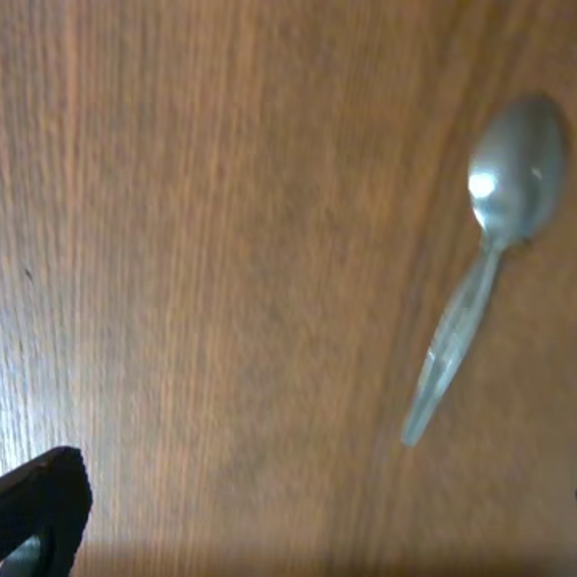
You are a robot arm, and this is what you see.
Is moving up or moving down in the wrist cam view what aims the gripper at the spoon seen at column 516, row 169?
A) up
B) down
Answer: A)
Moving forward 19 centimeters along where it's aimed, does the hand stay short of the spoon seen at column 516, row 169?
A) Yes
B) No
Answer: B)
